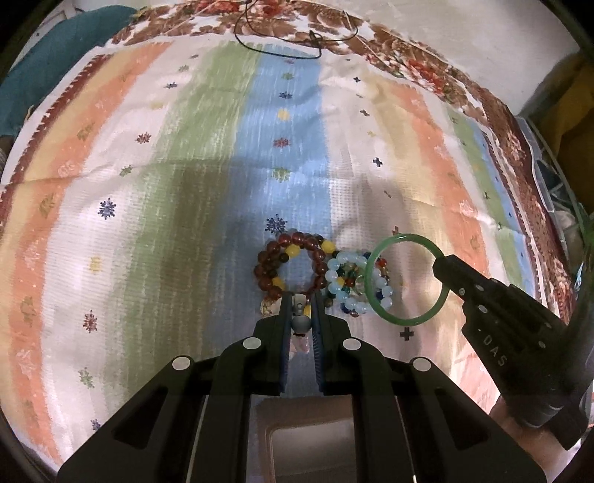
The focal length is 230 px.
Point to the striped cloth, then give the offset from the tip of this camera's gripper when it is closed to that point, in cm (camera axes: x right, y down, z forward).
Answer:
(208, 156), offset (-10.5, -13.6, 10.0)

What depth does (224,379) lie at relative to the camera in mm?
56

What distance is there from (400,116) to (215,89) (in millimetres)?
336

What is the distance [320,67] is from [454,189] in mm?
352

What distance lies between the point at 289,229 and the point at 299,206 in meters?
0.029

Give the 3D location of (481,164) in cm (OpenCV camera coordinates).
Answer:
(47.4, -21.4, 43.1)

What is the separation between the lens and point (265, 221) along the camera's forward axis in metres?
0.224

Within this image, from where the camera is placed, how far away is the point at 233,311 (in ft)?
0.615

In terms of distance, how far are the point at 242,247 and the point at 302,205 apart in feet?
0.254

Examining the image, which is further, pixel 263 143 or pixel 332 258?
pixel 263 143

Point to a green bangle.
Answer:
[406, 279]

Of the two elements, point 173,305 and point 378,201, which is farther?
point 378,201

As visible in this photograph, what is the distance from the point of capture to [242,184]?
0.228 meters

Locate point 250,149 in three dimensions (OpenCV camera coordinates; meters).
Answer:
(-0.059, -0.114, 0.248)

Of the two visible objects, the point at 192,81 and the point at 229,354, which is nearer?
the point at 229,354

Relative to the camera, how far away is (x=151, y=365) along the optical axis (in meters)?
0.145

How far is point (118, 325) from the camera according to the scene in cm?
14.7

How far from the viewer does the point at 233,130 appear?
9.92 inches

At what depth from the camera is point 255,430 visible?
0.151 metres
